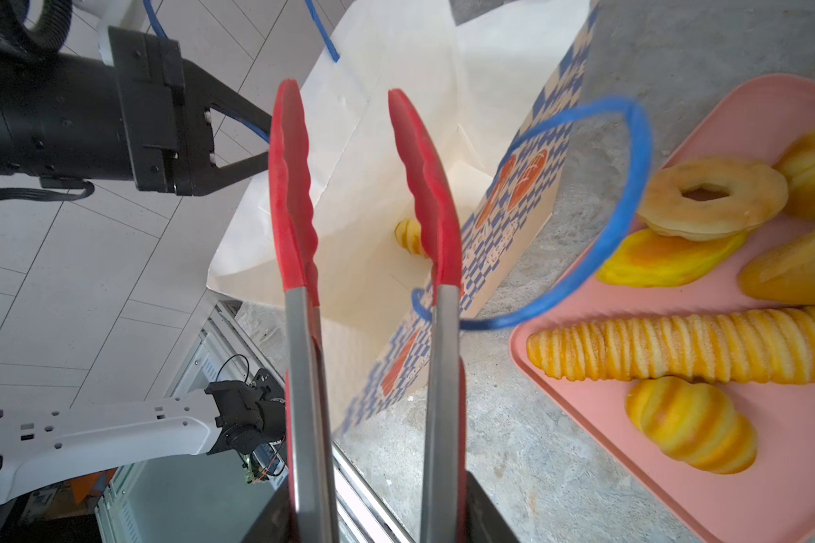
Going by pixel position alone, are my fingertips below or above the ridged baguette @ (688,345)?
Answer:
below
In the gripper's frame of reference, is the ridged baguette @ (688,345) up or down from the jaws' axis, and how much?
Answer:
down: 7.8 cm
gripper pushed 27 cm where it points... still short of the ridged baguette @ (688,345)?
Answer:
no
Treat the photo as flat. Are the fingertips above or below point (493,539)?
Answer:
above
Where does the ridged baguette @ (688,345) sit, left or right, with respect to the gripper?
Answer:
right
